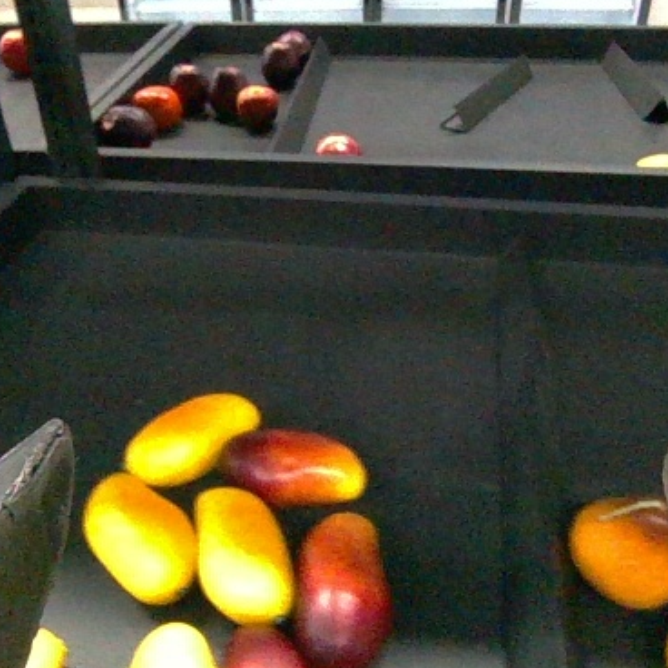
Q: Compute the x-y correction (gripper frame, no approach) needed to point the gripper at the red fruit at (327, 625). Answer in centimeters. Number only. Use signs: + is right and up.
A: 0.3, -35.4
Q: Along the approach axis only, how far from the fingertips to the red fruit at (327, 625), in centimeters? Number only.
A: 22.1
